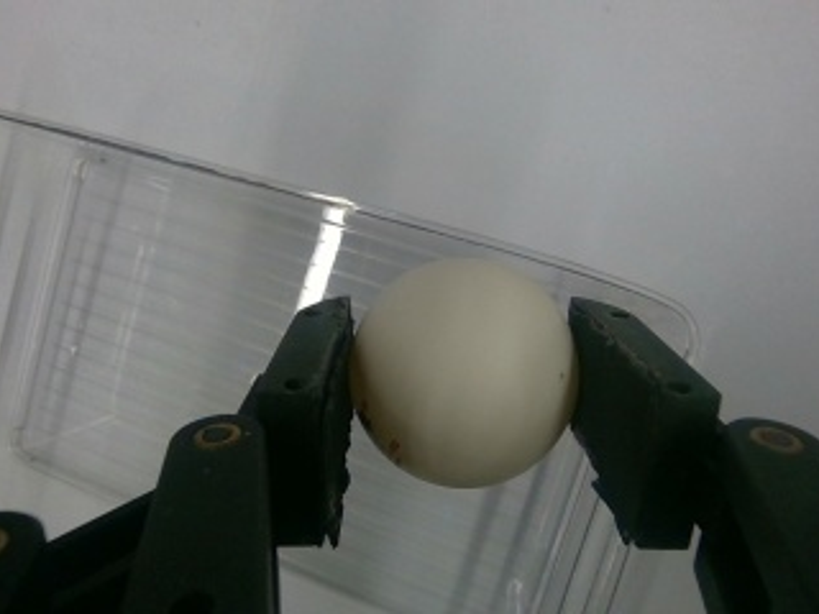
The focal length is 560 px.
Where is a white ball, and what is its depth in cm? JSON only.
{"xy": [461, 354], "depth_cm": 7.9}
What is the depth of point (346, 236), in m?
0.24
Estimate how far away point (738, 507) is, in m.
0.06
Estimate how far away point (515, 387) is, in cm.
7.8
